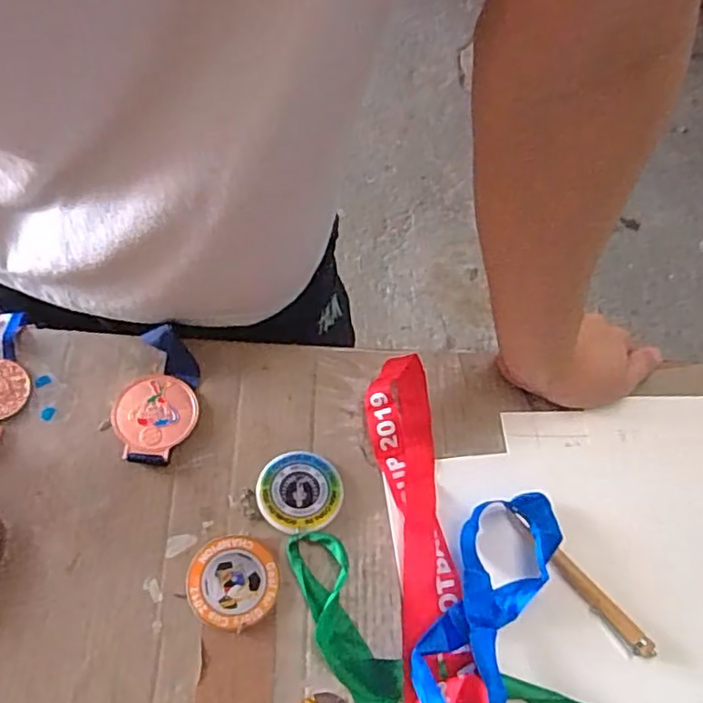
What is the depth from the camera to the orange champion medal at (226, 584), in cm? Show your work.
Edges: (233, 535), (233, 632)
Real size across the line of sight ≈ 6.6 cm
Apparent size = 632 − 535 = 97 px
Focal length ≈ 640 px
Distance from the camera = focal length × real size / apparent size = 640 × 6.6 / 97 = 43.5 cm
